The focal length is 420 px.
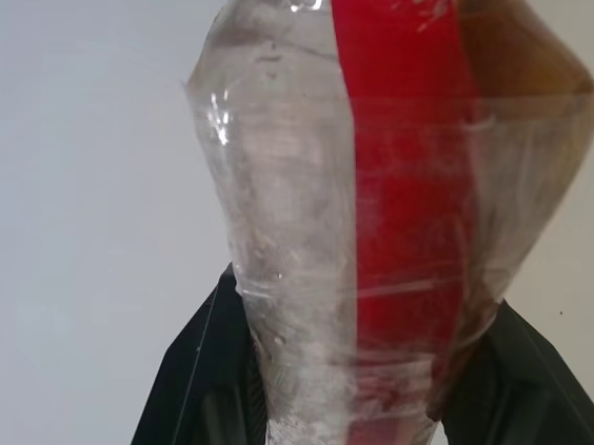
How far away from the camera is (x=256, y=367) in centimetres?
7.0

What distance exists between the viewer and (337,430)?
71 mm

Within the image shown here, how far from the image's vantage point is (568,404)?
2.43 inches

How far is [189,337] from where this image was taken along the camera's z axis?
6.8cm

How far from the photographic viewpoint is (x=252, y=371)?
0.068 m

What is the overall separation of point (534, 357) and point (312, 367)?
3.5 cm

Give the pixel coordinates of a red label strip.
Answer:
(395, 230)

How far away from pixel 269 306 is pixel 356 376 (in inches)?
0.68

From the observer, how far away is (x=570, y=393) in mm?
63

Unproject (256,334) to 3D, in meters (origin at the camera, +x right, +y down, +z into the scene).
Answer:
(-0.006, 0.018, 0.068)

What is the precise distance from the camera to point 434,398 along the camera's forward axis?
7.1cm

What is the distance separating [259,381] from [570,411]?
0.048 metres

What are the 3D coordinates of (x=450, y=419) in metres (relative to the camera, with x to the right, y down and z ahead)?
(0.028, 0.036, 0.075)

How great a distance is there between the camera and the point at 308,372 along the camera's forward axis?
0.220ft

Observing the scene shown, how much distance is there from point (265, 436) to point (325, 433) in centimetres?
1.6
